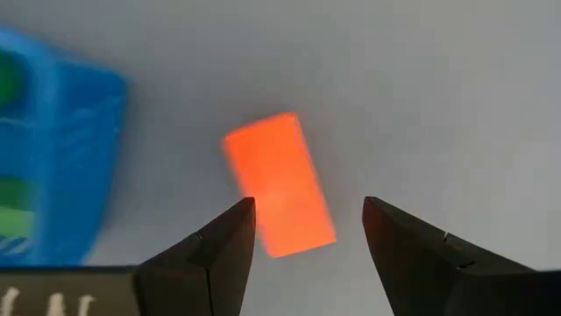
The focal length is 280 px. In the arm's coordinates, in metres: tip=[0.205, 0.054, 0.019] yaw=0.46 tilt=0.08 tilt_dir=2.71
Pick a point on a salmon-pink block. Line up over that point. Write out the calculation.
Salmon-pink block: pixel (279, 184)
Spot straight below the gripper: (307, 202)
Error right in the picture ≈ -0.011 m
Error up in the picture ≈ 0.008 m
Picture right, in the arm's axes = (cos(yaw), sin(yaw)) = (cos(0.46), sin(0.46)) = (0.896, 0.444)
Picture up, in the arm's axes = (-sin(yaw), cos(yaw)) = (-0.444, 0.896)
Move = error right × picture right + error up × picture up = -0.011 × (0.896, 0.444) + 0.008 × (-0.444, 0.896) = (-0.013, 0.002) m
New position = tip + move = (0.205, 0.054) + (-0.013, 0.002) = (0.192, 0.056) m
Distance to move = √((-0.013)² + 0.002²) = 0.013 m
Lined up before moving (within 0.02 m)? 0.013 < 0.02, so yes
